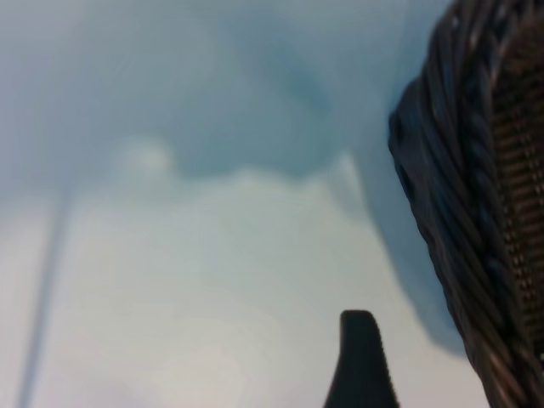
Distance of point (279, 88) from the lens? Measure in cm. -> Its depth is about 20.1 cm.
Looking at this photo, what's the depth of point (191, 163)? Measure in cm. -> 19.5 cm from the camera.
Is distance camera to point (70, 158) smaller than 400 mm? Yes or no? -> yes
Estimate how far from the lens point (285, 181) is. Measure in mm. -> About 204 mm.
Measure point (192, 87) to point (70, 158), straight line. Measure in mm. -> Just about 59 mm.
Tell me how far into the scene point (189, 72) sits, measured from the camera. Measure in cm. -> That's 19.2 cm.
